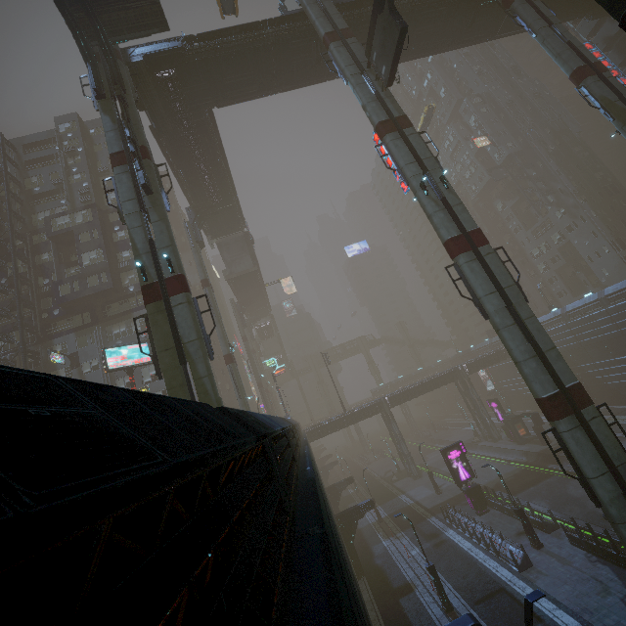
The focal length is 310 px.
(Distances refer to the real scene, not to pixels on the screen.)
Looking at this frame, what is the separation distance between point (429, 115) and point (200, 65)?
37463 millimetres

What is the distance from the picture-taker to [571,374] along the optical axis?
584 inches

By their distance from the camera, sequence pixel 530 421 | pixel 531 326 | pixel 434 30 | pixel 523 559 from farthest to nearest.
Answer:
pixel 530 421
pixel 434 30
pixel 523 559
pixel 531 326

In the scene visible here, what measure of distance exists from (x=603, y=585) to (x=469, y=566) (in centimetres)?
789

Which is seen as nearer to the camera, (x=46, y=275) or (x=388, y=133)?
(x=388, y=133)

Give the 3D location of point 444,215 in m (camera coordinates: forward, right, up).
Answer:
(17.56, 7.38, 5.46)

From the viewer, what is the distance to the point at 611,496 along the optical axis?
13.2 metres

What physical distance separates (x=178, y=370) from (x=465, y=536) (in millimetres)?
27126

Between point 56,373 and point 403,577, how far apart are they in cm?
3788

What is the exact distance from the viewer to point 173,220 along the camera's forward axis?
67.9 m

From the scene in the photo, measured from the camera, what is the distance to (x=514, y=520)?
2519 cm

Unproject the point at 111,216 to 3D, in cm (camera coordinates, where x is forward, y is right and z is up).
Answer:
(3959, -2543, 1219)

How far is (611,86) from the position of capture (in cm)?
2130

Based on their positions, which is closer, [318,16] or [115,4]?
[115,4]

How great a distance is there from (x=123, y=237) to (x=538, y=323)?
42781 mm

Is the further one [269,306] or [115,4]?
[269,306]

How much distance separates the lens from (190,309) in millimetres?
15328

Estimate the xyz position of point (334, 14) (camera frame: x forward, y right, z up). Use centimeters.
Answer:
(2311, 155, 2206)

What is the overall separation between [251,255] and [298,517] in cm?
4727

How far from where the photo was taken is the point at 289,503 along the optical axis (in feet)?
16.4

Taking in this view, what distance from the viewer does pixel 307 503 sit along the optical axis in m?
5.82

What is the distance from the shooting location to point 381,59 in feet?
63.5

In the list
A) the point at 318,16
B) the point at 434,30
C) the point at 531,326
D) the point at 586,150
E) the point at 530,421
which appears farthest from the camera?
the point at 586,150
